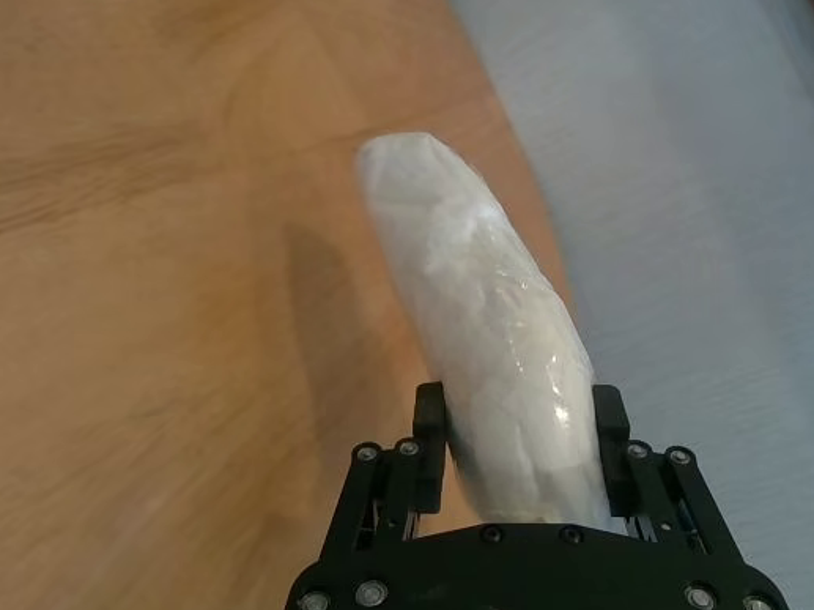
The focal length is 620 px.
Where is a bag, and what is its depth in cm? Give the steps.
Position in the image: (477, 320)
Edge pixels: (427, 359), (568, 309)
Apparent size = sqrt((568 - 427)^2 + (359 - 309)^2) = 150 px
Actual size ≈ 4.2 cm
Depth = focal length * actual size / apparent size = 620 * 4.2 / 150 = 17.4 cm
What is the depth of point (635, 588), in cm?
9.3
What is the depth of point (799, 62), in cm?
44.0
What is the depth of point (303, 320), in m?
0.21
